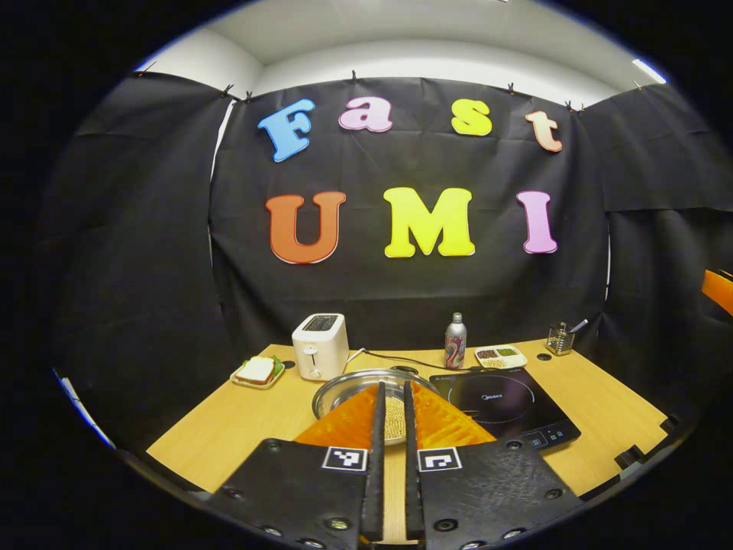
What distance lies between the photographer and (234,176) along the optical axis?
2.921 feet

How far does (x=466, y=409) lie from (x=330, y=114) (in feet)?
4.095

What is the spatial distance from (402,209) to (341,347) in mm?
582

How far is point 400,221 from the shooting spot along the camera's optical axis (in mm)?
870

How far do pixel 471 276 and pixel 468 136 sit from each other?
0.678 meters

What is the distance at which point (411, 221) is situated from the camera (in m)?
0.866

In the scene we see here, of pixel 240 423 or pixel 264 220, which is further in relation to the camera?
pixel 264 220

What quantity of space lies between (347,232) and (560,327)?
0.839 metres

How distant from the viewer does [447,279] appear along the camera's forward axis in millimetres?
864

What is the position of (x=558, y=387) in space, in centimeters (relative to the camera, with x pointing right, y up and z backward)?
(45.7, -31.8, -39.7)

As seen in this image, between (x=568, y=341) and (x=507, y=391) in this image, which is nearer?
(x=507, y=391)

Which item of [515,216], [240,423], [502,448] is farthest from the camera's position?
[515,216]

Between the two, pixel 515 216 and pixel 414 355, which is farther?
pixel 515 216

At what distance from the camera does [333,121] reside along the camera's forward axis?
85.2cm

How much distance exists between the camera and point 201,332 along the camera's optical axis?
76.9 centimetres

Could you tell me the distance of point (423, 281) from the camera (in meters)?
0.875

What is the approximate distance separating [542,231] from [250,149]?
1315 millimetres

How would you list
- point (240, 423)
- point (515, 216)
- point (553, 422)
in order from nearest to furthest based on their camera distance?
point (553, 422) → point (240, 423) → point (515, 216)

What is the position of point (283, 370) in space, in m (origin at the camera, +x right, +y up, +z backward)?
(-0.254, -0.313, -0.645)

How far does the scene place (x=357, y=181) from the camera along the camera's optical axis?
87.2 centimetres

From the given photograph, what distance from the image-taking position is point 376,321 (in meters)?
0.900

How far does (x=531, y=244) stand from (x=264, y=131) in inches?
50.52

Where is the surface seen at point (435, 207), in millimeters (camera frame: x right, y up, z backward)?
(251, 289, -853)
